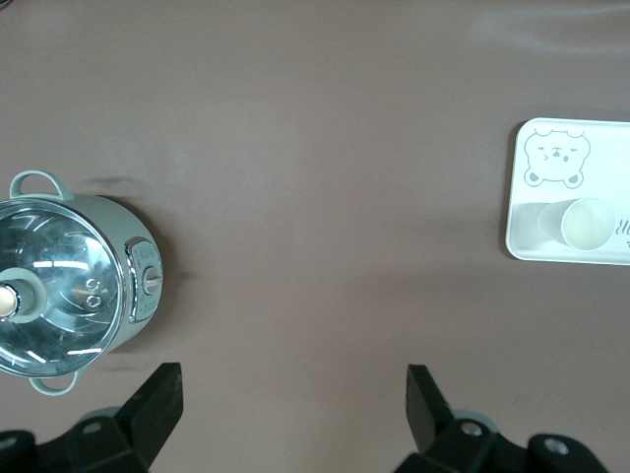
(1) How far back from the lens is the surface at (259, 335)?
(A) 37 cm
(B) 64 cm
Solution: (B)
(2) Give an estimate of the distance between the surface at (214, 270) and the surface at (267, 166).
(A) 13 cm
(B) 29 cm
(C) 19 cm
Solution: (C)
(3) distance from camera to the surface at (214, 270)?
(A) 113 cm
(B) 63 cm
Solution: (B)
(4) Compare the surface at (89, 290) with the surface at (376, 447): which one is closer to the camera?
(A) the surface at (376, 447)
(B) the surface at (89, 290)
Solution: (B)
(5) Depth to the surface at (506, 141), please.
(A) 137 cm
(B) 90 cm
(C) 60 cm
(D) 39 cm
Solution: (C)
(6) distance camera the surface at (267, 166)
(A) 61 cm
(B) 249 cm
(C) 156 cm
(D) 97 cm
Solution: (A)
(7) How far is the surface at (33, 126) to the surface at (506, 141)?
(A) 75 cm
(B) 663 cm
(C) 156 cm
(D) 321 cm
Solution: (A)
